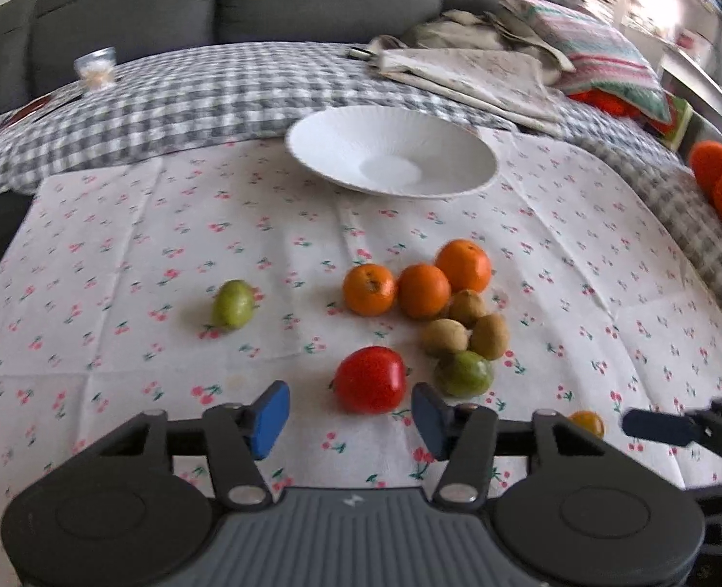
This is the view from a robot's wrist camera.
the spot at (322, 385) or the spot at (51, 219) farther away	the spot at (51, 219)
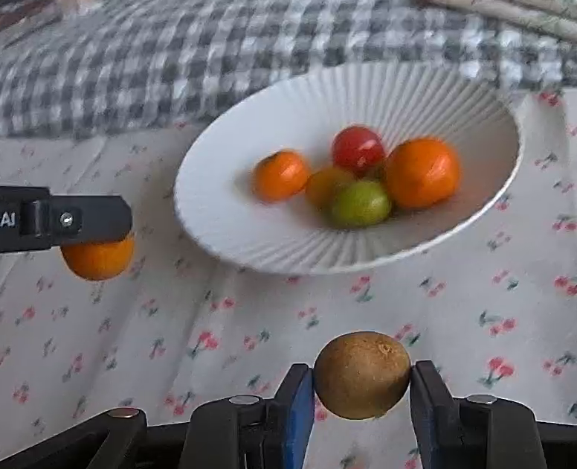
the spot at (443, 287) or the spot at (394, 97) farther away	the spot at (394, 97)
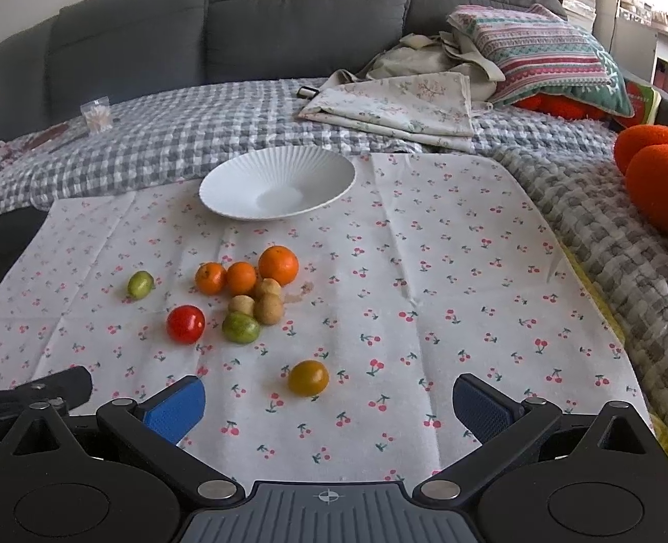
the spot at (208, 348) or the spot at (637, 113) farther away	the spot at (637, 113)
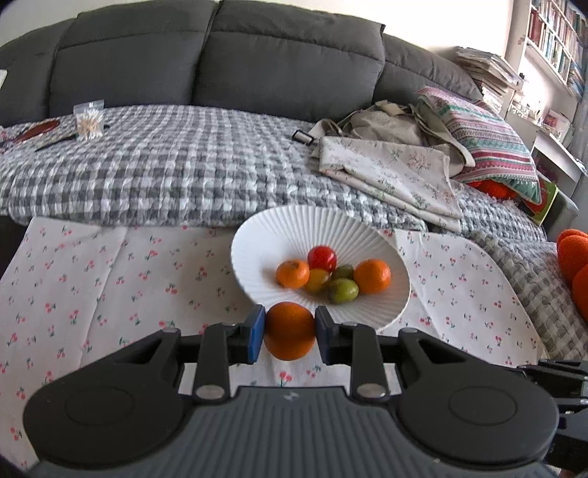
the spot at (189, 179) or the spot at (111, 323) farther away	the spot at (189, 179)
